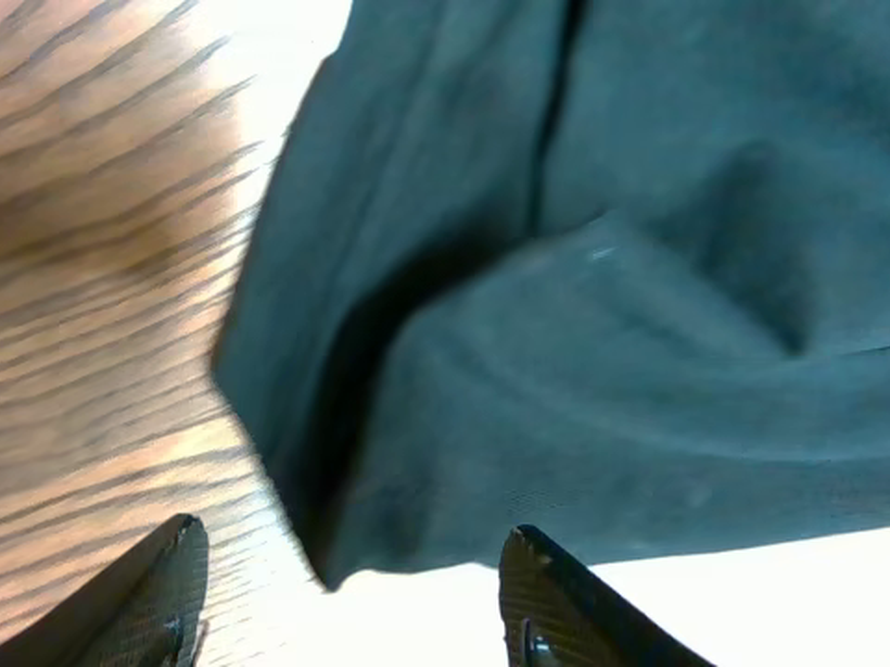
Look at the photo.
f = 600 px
- Distance, please: fingertips to the dark cloth at column 588, row 321. Use cm. Round it. Answer in JSON.
- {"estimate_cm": 9}
